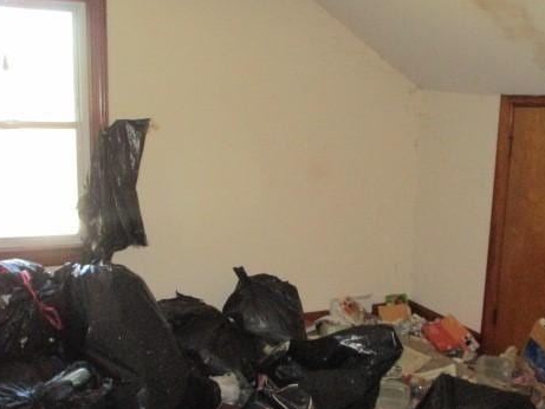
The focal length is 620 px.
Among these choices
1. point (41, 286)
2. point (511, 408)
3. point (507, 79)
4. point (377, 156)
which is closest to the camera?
point (511, 408)

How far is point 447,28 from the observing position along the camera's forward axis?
313 centimetres

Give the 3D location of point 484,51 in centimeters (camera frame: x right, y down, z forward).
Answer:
(104, -75, 310)

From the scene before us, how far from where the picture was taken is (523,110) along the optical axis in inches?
129

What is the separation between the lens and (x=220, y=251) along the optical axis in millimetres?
3700

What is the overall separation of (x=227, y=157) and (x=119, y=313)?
4.63 feet

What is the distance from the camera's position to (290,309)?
3.27 meters

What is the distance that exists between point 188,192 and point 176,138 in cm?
31

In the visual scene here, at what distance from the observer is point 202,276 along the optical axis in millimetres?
3679

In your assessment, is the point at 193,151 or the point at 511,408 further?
the point at 193,151

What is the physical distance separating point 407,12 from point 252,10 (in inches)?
34.2

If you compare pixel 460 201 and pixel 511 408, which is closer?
pixel 511 408

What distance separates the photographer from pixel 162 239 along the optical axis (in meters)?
3.55

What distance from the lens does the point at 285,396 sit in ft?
7.22

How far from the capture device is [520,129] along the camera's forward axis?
3303 millimetres

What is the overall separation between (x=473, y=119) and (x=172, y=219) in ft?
5.99

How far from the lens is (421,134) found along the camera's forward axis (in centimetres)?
406

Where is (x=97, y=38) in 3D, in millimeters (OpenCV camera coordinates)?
(-894, -848, 3216)

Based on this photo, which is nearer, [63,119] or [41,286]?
[41,286]

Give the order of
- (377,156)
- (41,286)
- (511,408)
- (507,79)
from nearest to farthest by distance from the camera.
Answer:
(511,408), (41,286), (507,79), (377,156)

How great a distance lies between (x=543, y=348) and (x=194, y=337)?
175 cm

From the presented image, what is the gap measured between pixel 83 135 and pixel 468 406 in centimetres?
233

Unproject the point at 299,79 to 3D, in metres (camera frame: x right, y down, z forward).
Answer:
(0.16, -0.74, 3.72)
